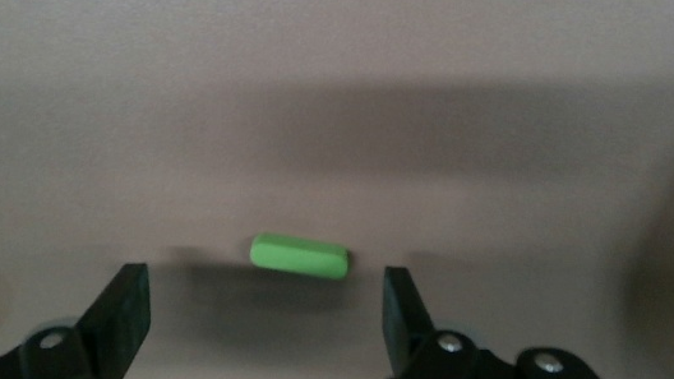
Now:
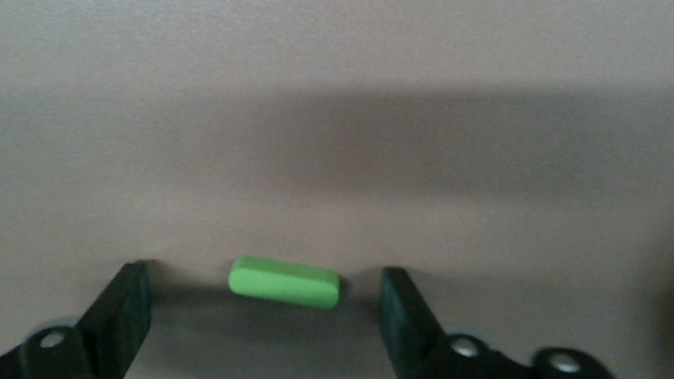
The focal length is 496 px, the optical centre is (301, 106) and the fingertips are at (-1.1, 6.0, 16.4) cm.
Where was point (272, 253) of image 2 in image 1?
[288, 230]
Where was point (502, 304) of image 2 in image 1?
[490, 276]
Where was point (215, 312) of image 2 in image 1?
[237, 281]
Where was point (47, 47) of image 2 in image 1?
[87, 46]
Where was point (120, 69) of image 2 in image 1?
[153, 66]
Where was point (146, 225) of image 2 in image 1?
[174, 206]
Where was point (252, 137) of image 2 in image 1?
[270, 127]
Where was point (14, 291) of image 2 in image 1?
[55, 265]
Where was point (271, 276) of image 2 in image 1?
[287, 250]
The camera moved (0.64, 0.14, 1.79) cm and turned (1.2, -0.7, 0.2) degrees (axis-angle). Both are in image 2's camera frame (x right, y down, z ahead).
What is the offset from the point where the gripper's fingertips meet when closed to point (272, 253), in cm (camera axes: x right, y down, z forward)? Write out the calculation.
In image 1: (288, 230)
Lens distortion: small
Without the rotation = (288, 230) rotated by (-1.2, 0.7, -0.2) degrees = (294, 241)
Shift in x = 294 − 272 = 22 px
Pixels from centre = 294 − 301 = -7 px
Depth = (focal length × move right − pixels from centre × move ahead) / shift = (496 × 0.64 − (-7) × 1.79) / 22 = (317.44 − (-12.53)) / 22 = 329.97 / 22 = 15.0 cm
Right of the camera = (x − centre x) × depth / focal length = (272 − 301) × 15.0 / 496 = -0.9 cm
Down from the camera = (y − centre y) × depth / focal length = (253 − 106) × 15.0 / 496 = 4.4 cm
Offset = (right, down, depth) − fingertips = (-0.9, 4.4, 15.0) − (-1.1, 6.0, 16.4) = (0.2, -1.6, -1.4) cm
Would the fingertips close on that exact spot? maybe
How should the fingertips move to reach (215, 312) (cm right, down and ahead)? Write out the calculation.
In image 1: (237, 281)
Lens distortion: small
Without the rotation = (237, 281) rotated by (-1.2, 0.7, -0.2) degrees = (243, 293)
Shift in x = 243 − 215 = 28 px
Pixels from centre = 243 − 301 = -58 px
Depth = (focal length × move right − pixels from centre × move ahead) / shift = (496 × 0.64 − (-58) × 1.79) / 28 = (317.44 − (-103.82)) / 28 = 421.26 / 28 = 15.0 cm
Right of the camera = (x − centre x) × depth / focal length = (215 − 301) × 15.0 / 496 = -2.6 cm
Down from the camera = (y − centre y) × depth / focal length = (312 − 106) × 15.0 / 496 = 6.2 cm
Offset = (right, down, depth) − fingertips = (-2.6, 6.2, 15.0) − (-1.1, 6.0, 16.4) = (-1.5, 0.2, -1.4) cm
Would the fingertips close on that exact spot? yes
